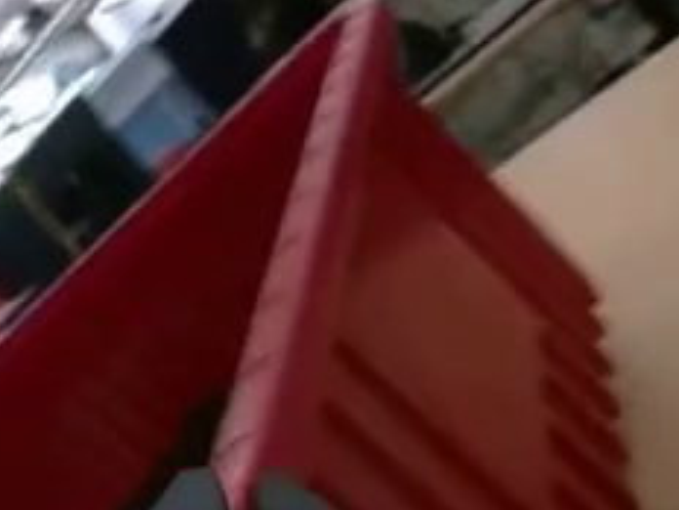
Which of these two is further from the camera: the spot at column 235, row 259, the spot at column 589, row 488?
Answer:
the spot at column 235, row 259
Which of these two is further from the camera: the spot at column 624, row 159, the spot at column 98, row 417?
Answer:
the spot at column 624, row 159
How far off is the spot at column 232, row 256 from whoever took this picture?
Answer:
24.5 inches
Work out how far the spot at column 662, row 276 is from the camera's viewpoint.
Answer:
24.7 inches
Calculate the distance from the spot at column 589, row 488 to the spot at column 662, row 276.
Answer:
10.5 inches
